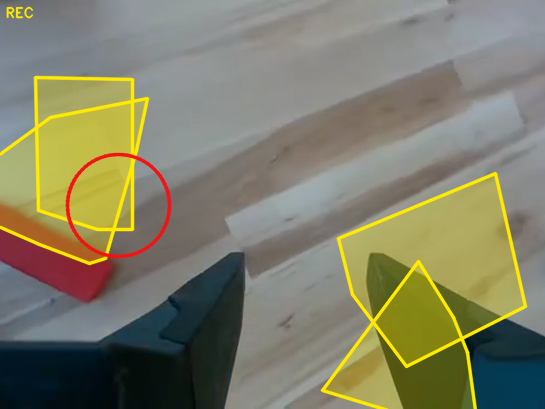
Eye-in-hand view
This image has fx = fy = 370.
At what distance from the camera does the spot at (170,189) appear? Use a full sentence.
The distance between the lens and the spot at (170,189) is 9.3 inches.
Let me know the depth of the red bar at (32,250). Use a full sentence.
The red bar at (32,250) has a depth from the camera of 7.9 inches.
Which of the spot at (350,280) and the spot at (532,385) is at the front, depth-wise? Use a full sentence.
From the camera's viewpoint, the closer of the spot at (350,280) and the spot at (532,385) is the spot at (532,385).
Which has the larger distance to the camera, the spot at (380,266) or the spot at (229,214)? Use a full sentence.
Of the pair the spot at (380,266) and the spot at (229,214), the one farther out is the spot at (229,214).
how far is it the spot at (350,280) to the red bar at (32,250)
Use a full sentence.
Measured point to point, the spot at (350,280) and the red bar at (32,250) are 7.9 inches apart.
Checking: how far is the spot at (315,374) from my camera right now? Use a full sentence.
From the lens, the spot at (315,374) is about 10.0 inches away.
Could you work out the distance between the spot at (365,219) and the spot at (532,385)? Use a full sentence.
The spot at (365,219) and the spot at (532,385) are 8.9 inches apart.
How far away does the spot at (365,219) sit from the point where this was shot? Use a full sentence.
The spot at (365,219) sits 10.7 inches from the camera.
